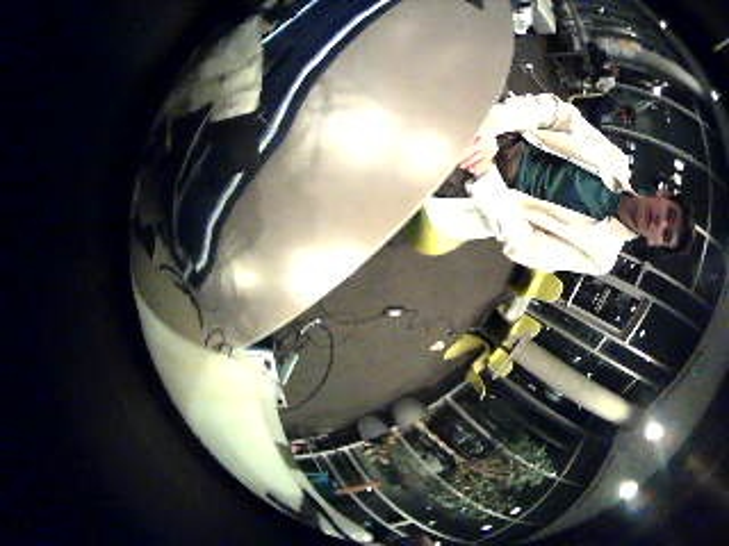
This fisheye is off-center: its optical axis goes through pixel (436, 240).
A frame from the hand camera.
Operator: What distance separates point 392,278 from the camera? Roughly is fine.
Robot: 1137 mm.
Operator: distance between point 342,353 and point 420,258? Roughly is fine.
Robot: They're about 984 mm apart.
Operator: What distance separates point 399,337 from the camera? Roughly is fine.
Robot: That's 1416 mm.
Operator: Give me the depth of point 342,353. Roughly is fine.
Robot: 1068 mm or so.
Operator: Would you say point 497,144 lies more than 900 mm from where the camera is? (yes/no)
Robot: no
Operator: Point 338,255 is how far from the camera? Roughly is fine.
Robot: Point 338,255 sits about 132 mm away.
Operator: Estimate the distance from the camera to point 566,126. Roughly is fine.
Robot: 397 mm, roughly.
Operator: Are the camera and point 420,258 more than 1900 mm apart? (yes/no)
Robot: no
